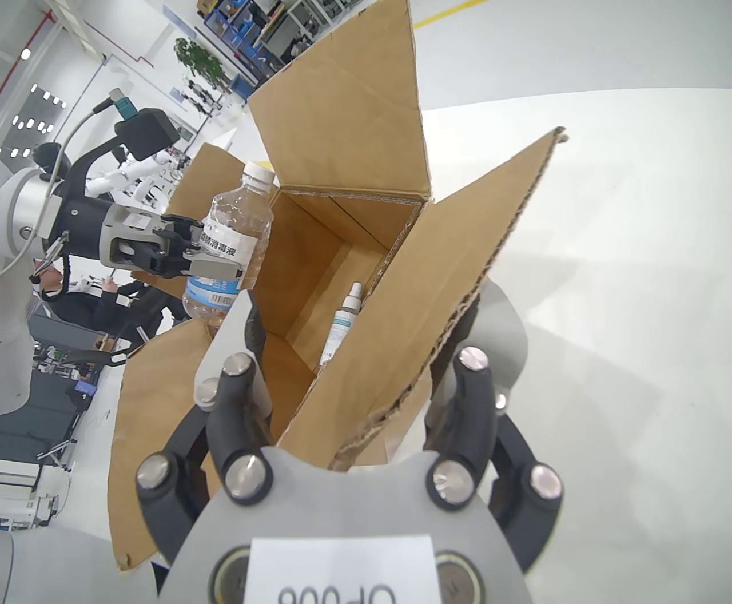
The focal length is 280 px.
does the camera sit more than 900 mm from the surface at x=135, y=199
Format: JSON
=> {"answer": true}
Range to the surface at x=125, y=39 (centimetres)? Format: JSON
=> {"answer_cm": 481.8}
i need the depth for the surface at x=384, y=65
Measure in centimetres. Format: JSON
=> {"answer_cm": 16.2}
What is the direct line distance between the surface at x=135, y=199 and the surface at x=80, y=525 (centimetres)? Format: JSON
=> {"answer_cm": 348.9}
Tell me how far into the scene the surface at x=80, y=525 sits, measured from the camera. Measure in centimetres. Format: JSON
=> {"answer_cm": 255.0}
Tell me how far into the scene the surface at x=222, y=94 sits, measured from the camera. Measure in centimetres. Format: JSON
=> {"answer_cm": 538.0}
